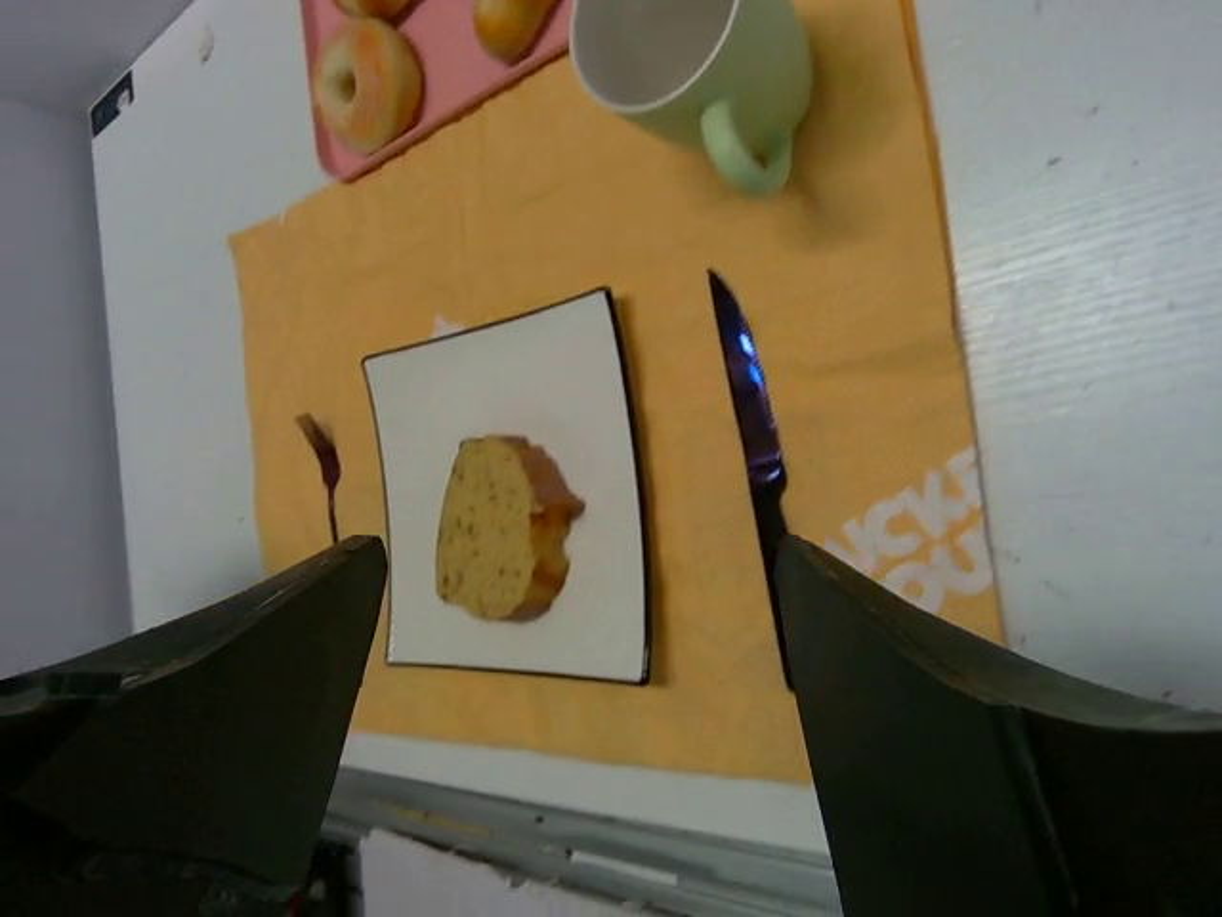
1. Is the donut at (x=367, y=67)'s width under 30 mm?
nope
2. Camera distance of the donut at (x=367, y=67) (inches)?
around 19.4 in
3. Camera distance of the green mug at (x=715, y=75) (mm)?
around 281 mm
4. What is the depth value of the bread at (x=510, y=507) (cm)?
around 43.2 cm
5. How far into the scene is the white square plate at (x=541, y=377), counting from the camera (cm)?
around 43.5 cm
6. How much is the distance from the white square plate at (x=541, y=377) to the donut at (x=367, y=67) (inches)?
around 9.9 in
